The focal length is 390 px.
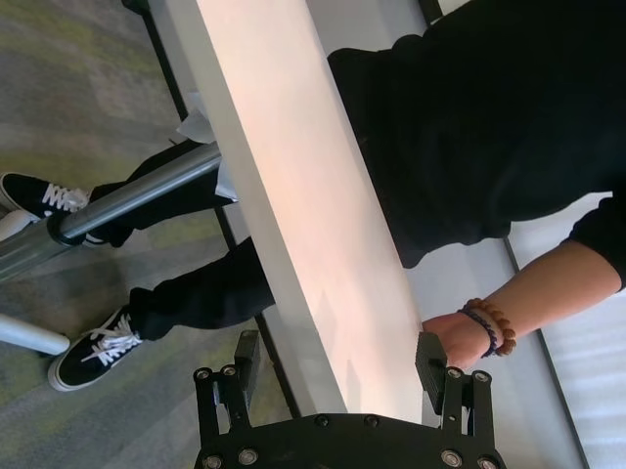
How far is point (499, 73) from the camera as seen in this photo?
0.478 metres

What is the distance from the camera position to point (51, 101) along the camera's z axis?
1046 mm

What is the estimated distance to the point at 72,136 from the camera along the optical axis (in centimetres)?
107.8

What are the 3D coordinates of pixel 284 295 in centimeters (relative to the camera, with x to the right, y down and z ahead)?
(-1.3, 2.7, 18.1)

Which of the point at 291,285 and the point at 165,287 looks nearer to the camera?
the point at 291,285

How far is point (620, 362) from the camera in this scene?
3.854 ft

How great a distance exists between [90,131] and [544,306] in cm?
122.3

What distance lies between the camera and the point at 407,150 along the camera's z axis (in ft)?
1.818

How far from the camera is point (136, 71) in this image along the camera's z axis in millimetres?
1425

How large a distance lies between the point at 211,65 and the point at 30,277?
913mm

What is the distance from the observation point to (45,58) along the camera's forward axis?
1.074 m

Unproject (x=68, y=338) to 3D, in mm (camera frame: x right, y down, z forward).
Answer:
(-566, 236, 887)

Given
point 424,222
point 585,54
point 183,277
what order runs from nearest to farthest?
1. point 585,54
2. point 424,222
3. point 183,277

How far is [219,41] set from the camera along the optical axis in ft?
0.610

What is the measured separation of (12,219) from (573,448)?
1724 mm

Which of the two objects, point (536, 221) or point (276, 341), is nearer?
point (536, 221)

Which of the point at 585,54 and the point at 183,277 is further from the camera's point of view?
the point at 183,277

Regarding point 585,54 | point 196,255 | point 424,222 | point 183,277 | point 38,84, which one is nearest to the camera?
point 585,54

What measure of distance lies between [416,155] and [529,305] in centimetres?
24.8

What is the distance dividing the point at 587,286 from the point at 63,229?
667mm

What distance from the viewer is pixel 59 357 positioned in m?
0.832

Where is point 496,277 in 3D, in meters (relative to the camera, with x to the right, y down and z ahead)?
(0.613, 0.135, 1.284)

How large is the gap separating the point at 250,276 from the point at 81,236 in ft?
1.112
